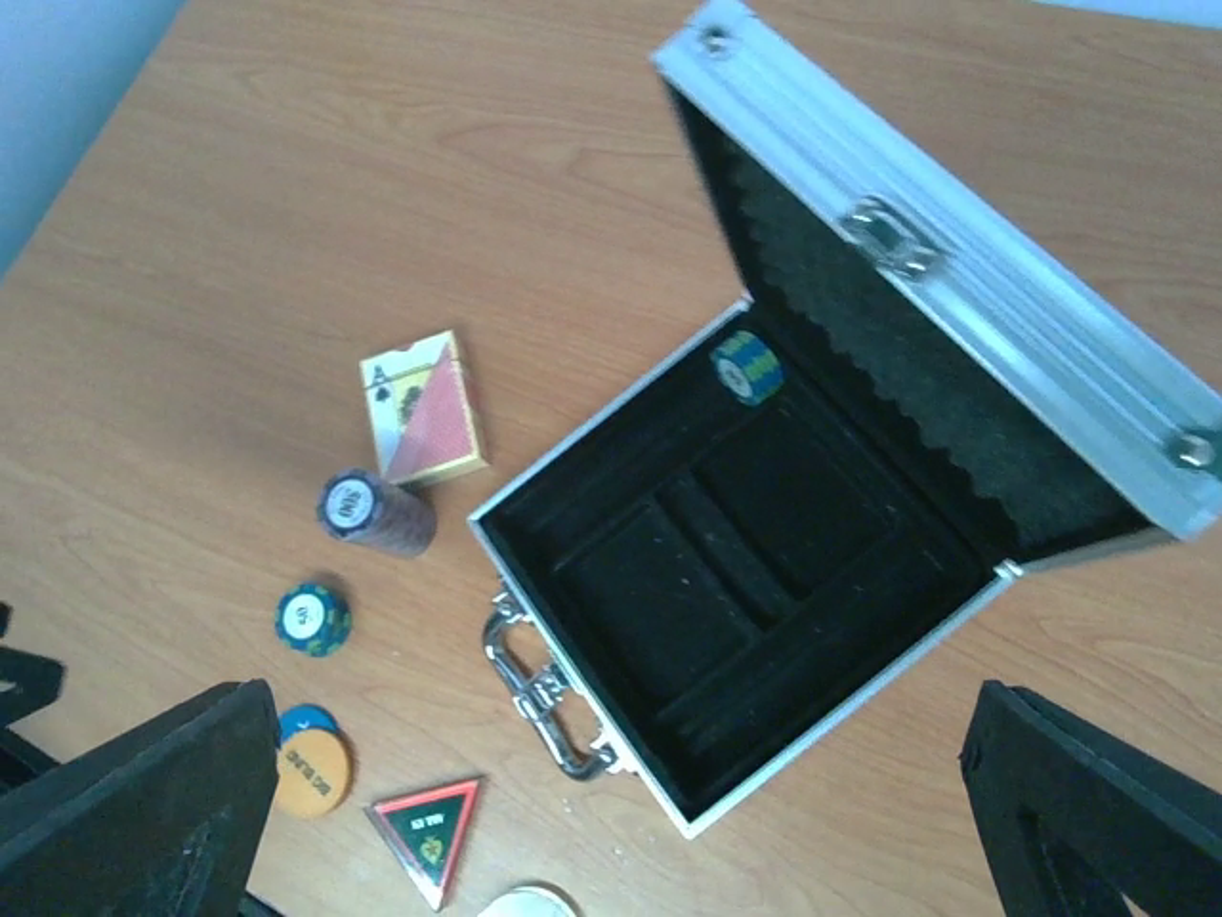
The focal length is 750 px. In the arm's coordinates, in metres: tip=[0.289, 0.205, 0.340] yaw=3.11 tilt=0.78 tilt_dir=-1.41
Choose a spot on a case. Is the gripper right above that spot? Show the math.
Case: at (728, 568)
Spot straight below the gripper: (737, 704)
Error right in the picture ≈ -0.002 m
Error up in the picture ≈ 0.072 m
Picture right, in the arm's axes = (cos(yaw), sin(yaw)) = (cos(3.11), sin(3.11)) = (-1.000, 0.032)
Picture up, in the arm's axes = (-sin(yaw), cos(yaw)) = (-0.032, -1.000)
Move = error right * picture right + error up * picture up = -0.002 * (-1.000, 0.032) + 0.072 * (-0.032, -1.000) = (0.000, -0.072) m
Goal = tip + move = (0.289, 0.205) + (0.000, -0.072) = (0.289, 0.133) m
Length of the move = sqrt(0.000^2 + (-0.072)^2) = 0.072 m
Lined up (within 0.02 m)? 0.072 >= 0.02, so no
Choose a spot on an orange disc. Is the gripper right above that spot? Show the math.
Orange disc: at (312, 763)
Spot straight below the gripper: (737, 704)
Error right in the picture ≈ -0.245 m
Error up in the picture ≈ -0.036 m
Picture right, in the arm's axes = (cos(yaw), sin(yaw)) = (cos(3.11), sin(3.11)) = (-1.000, 0.032)
Picture up, in the arm's axes = (-sin(yaw), cos(yaw)) = (-0.032, -1.000)
Move = error right * picture right + error up * picture up = -0.245 * (-1.000, 0.032) + (-0.036) * (-0.032, -1.000) = (0.246, 0.028) m
Goal = tip + move = (0.289, 0.205) + (0.246, 0.028) = (0.535, 0.233) m
Length of the move = sqrt(0.246^2 + 0.028^2) = 0.248 m
Lined up (within 0.02 m)? 0.248 >= 0.02, so no
